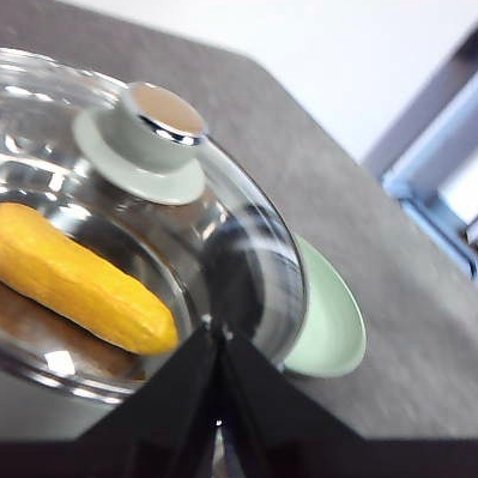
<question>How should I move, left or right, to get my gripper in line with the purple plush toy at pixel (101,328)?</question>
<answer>purple plush toy not found</answer>
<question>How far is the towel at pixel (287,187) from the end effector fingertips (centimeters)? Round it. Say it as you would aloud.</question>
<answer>no towel visible</answer>
